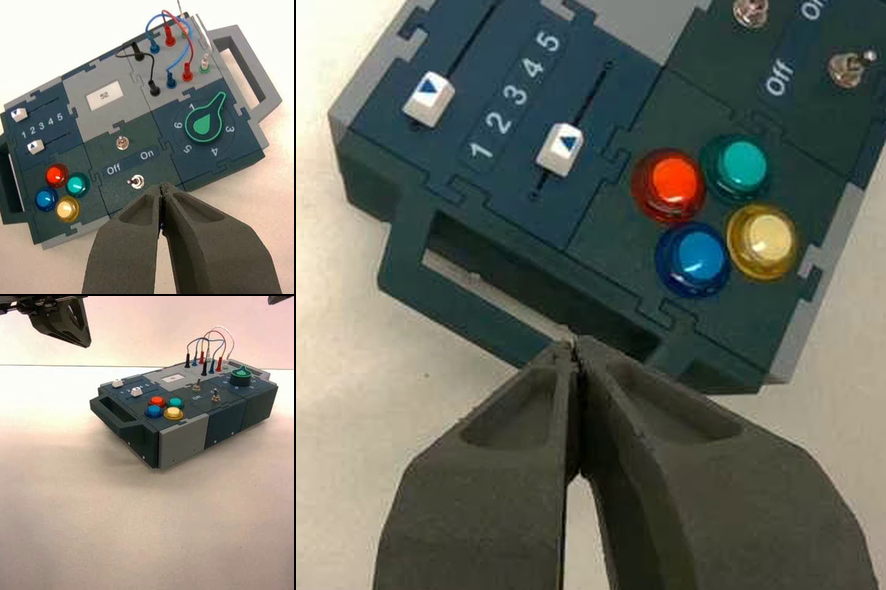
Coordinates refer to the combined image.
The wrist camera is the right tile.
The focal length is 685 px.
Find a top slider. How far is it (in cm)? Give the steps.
Location: (427, 98)
Opposite edges: (416, 120), (443, 77)
Span in the image = sqrt((443 - 416)^2 + (120 - 77)^2) = 51 px
Physical span: about 2.0 cm
Distance from the camera = focal length * physical span / span in the image = 685 * 2.0 / 51 = 26.9 cm
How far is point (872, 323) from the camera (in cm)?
39.7
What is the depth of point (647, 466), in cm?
8.4
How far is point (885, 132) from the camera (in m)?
0.323
